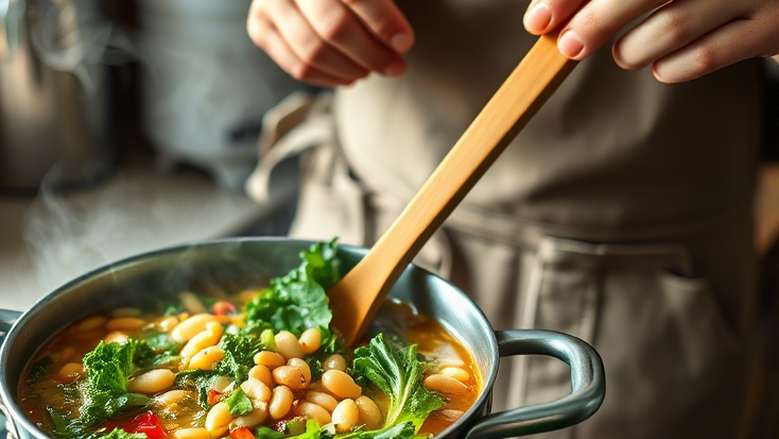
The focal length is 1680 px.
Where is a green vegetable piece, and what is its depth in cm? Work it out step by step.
Pixel: (298, 299)
Endpoints: (262, 340), (336, 243)
Apparent span = √((336 − 262)² + (340 − 243)²) = 122 px
True span ≈ 6.3 cm
Distance = focal length × true span ÷ apparent span = 1680 × 6.3 ÷ 122 = 86.8 cm
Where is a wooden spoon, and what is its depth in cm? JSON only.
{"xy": [450, 184], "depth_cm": 85.1}
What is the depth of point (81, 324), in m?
0.875
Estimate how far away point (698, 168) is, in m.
1.072
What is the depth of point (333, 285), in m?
0.876
